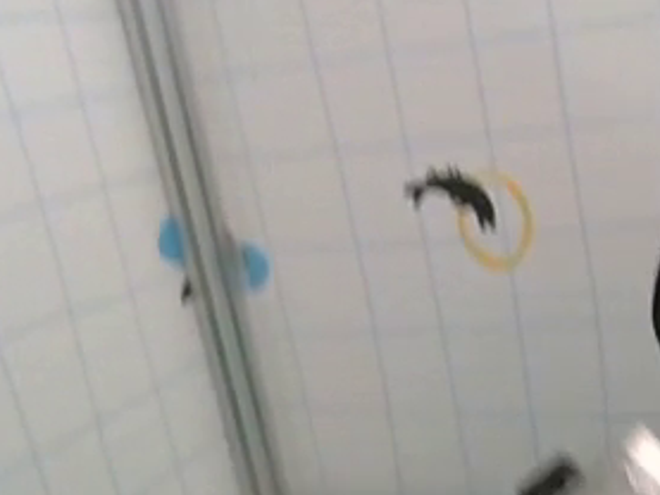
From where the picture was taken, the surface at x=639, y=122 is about 71.2 cm away.
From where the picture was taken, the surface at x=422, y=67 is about 78.8 cm away.
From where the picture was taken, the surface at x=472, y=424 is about 85.0 cm away.
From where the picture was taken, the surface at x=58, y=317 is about 78.8 cm away.
